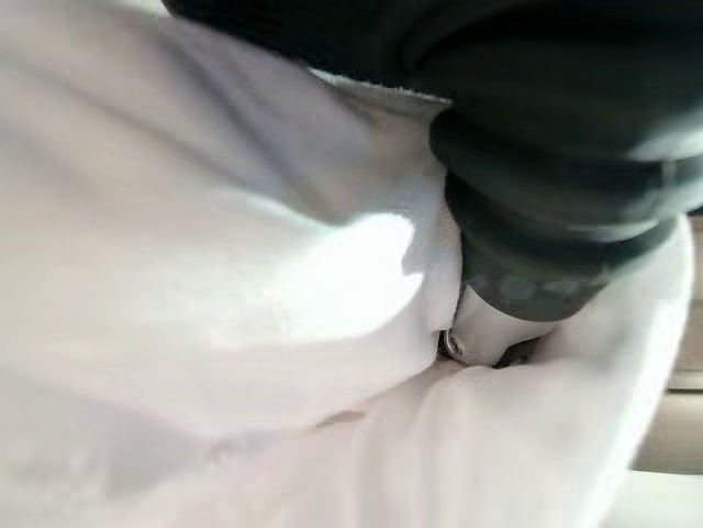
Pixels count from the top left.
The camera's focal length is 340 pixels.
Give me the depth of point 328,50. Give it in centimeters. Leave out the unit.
6.5

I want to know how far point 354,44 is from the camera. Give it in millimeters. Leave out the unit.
61

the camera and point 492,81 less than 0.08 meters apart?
yes

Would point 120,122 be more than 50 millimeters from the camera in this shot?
yes

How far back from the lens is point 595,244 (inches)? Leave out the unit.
2.5

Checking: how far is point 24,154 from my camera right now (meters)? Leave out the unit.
0.063

